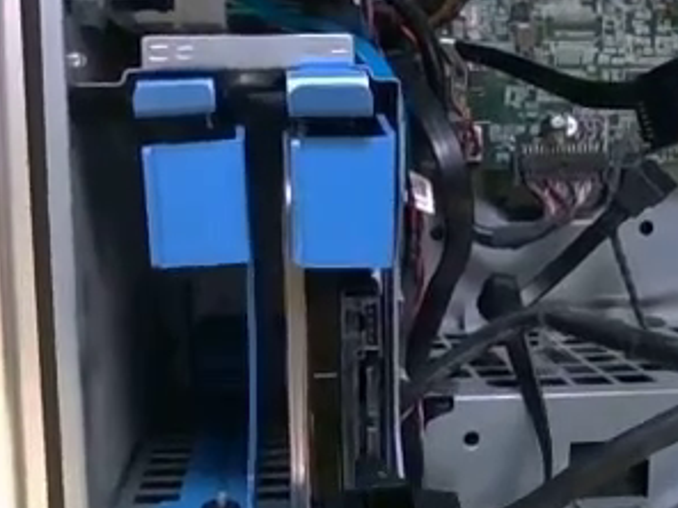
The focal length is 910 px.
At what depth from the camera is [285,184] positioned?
0.634 ft

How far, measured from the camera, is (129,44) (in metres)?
0.214

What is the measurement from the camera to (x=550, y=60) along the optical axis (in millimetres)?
327

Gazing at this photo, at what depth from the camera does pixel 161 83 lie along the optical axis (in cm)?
18.1

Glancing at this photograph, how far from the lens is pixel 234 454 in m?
0.277

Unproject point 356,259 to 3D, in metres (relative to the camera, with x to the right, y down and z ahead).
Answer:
(0.003, 0.001, 0.188)

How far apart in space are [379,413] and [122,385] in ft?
0.286

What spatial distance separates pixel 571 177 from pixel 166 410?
168mm

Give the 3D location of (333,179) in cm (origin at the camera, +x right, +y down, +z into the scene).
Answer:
(-0.1, -1.5, 18.7)

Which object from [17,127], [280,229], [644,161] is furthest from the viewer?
[17,127]

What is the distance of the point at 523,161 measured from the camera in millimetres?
326

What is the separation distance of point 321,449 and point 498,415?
3.18 inches

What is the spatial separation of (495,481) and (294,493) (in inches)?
3.31

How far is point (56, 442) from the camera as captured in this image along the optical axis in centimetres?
18.0

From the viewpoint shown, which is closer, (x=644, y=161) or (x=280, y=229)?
(x=280, y=229)

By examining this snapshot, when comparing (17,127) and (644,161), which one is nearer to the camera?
(644,161)

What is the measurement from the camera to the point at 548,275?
32.8 centimetres

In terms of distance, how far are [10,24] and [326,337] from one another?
0.206 m

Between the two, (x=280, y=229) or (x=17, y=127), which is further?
(x=17, y=127)

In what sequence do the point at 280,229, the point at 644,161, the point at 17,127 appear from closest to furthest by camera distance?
the point at 280,229 < the point at 644,161 < the point at 17,127

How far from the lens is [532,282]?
33.1cm

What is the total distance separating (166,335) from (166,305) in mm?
11

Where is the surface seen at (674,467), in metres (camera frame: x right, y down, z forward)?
(0.098, 0.062, 0.265)
